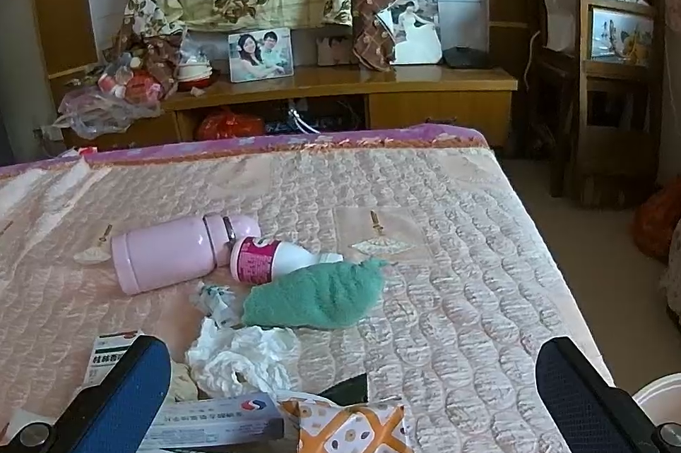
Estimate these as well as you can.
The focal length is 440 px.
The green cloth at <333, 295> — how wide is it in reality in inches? It measures about 2.2 inches.
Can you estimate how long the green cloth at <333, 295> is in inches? It comes to about 4.8 inches.
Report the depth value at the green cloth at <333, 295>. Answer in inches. Its depth is about 14.6 inches.
